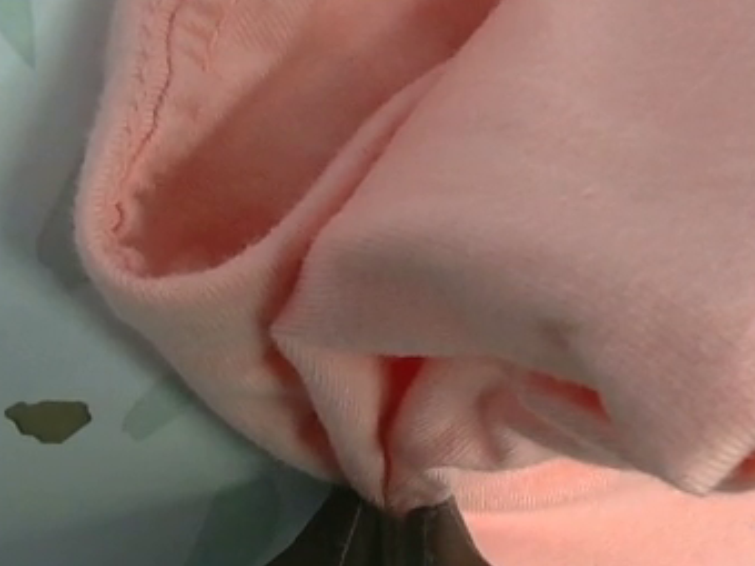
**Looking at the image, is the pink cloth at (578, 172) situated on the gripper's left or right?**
Right.

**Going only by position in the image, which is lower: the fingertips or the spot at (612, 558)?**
The spot at (612, 558).

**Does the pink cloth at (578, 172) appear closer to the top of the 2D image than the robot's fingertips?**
Yes.

